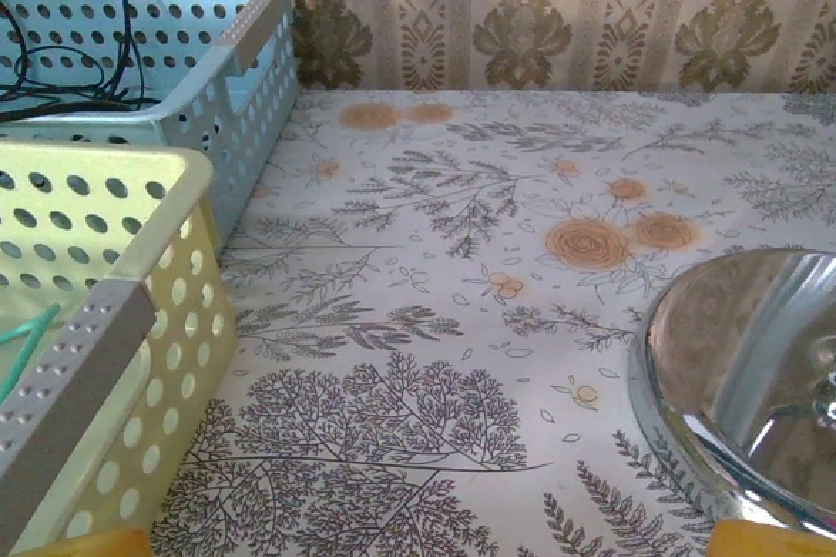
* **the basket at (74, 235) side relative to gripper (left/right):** Left
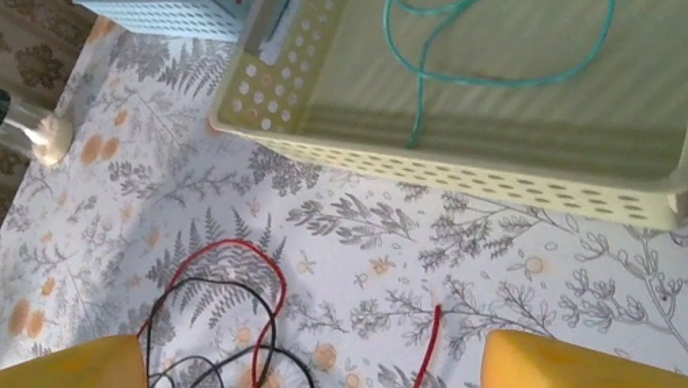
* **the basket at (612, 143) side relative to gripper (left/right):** Right
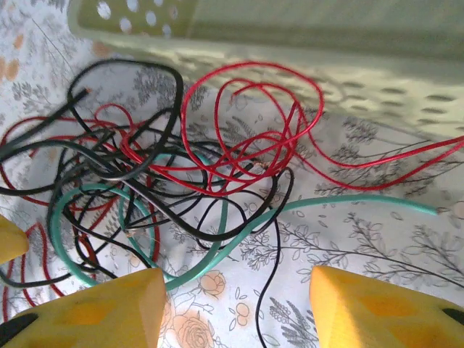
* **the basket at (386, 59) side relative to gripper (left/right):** Right
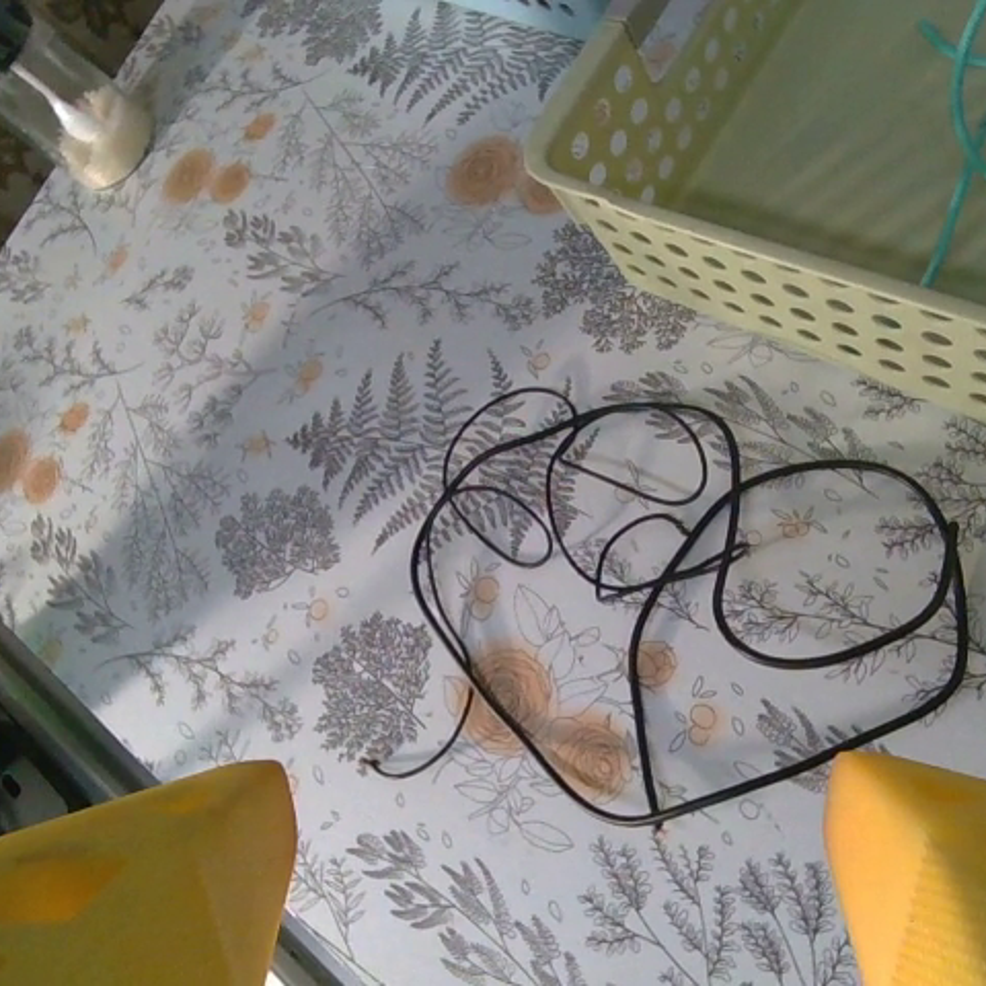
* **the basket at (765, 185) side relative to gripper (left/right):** Right
